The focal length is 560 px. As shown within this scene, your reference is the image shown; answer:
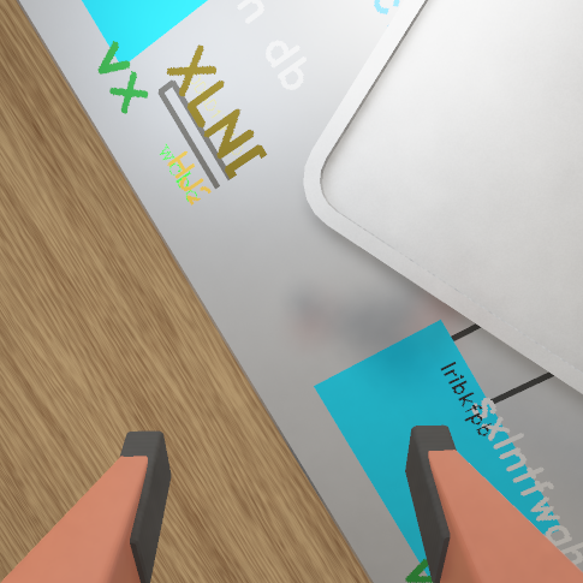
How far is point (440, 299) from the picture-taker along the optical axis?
0.234 metres

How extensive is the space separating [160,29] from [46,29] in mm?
55

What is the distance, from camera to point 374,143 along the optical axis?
0.237m

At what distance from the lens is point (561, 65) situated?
22.1cm

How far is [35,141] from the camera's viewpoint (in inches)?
44.58

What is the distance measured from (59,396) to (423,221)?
115.8 cm

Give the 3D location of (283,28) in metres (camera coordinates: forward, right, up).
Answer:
(0.240, -0.004, 0.110)

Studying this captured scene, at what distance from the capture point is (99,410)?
1.204 m

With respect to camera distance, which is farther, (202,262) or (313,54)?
(202,262)

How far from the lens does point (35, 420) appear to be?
1236mm

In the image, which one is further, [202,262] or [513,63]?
[202,262]

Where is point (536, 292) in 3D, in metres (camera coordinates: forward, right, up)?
(0.235, 0.102, -0.001)

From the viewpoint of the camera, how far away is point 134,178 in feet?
0.857

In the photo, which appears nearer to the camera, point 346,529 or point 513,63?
point 513,63

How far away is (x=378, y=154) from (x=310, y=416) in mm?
122

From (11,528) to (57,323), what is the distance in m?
0.526

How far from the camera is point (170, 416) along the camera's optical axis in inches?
46.31
